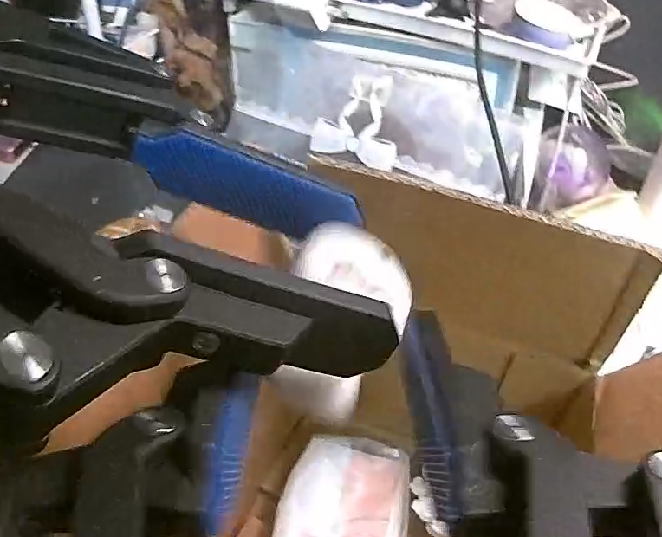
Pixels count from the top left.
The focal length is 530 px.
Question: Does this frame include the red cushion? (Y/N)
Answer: N.

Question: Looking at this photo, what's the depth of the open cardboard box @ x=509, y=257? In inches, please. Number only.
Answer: 6.9

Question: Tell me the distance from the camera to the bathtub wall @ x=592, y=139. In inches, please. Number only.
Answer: Can't see any bathtub wall.

